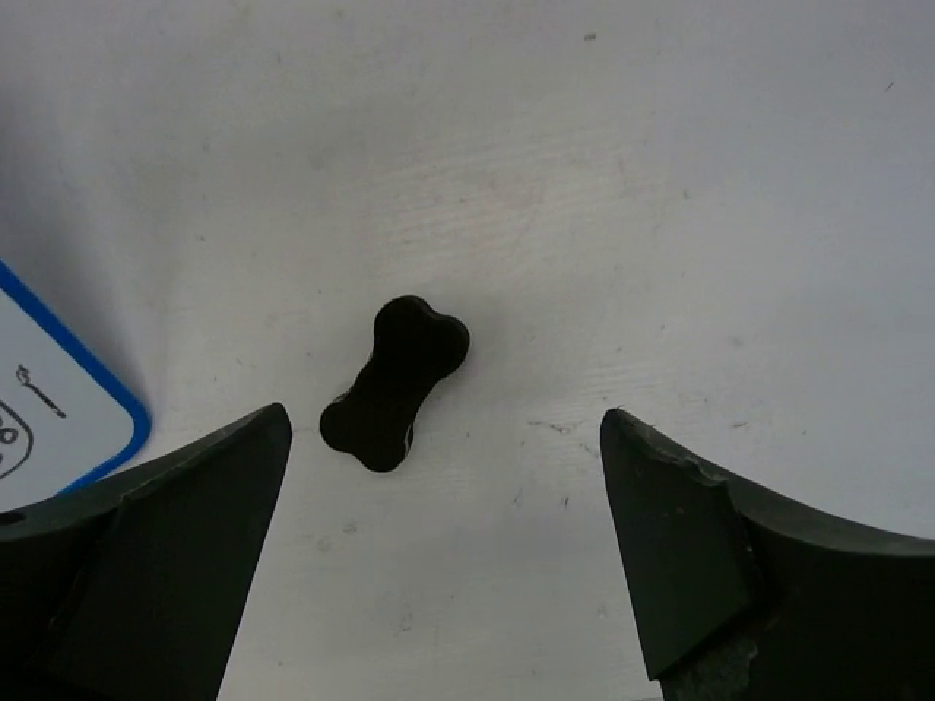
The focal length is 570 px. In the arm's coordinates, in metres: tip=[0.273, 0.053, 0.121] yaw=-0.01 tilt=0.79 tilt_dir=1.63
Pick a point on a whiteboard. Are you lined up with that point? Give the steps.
Whiteboard: pixel (73, 422)
Where the gripper would land, going straight down: (468, 373)
Gap right in the image ≈ -0.184 m
Gap up in the image ≈ -0.026 m
Image right, in the arm's axes = (cos(yaw), sin(yaw)) = (cos(-0.01), sin(-0.01)) = (1.000, -0.010)
Image up, in the arm's axes = (-sin(yaw), cos(yaw)) = (0.010, 1.000)
Move = gap right · image right + gap up · image up = -0.184 · (1.000, -0.010) + (-0.026) · (0.010, 1.000) = (-0.184, -0.024) m
New position = tip + move = (0.273, 0.053) + (-0.184, -0.024) = (0.089, 0.029) m
Distance to move = √((-0.184)² + (-0.024)²) = 0.186 m
Lined up (within 0.02 m)? 0.186 ≥ 0.02, so no
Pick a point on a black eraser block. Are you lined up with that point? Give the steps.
Black eraser block: pixel (420, 343)
Where the gripper would land, going straight down: (468, 373)
Gap right in the image ≈ -0.019 m
Gap up in the image ≈ 0.015 m
Image right, in the arm's axes = (cos(yaw), sin(yaw)) = (cos(-0.01), sin(-0.01)) = (1.000, -0.010)
Image up, in the arm's axes = (-sin(yaw), cos(yaw)) = (0.010, 1.000)
Move = gap right · image right + gap up · image up = -0.019 · (1.000, -0.010) + 0.015 · (0.010, 1.000) = (-0.019, 0.015) m
New position = tip + move = (0.273, 0.053) + (-0.019, 0.015) = (0.254, 0.068) m
Distance to move = √((-0.019)² + 0.015²) = 0.024 m
Lined up (within 0.02 m)? 0.024 ≥ 0.02, so no
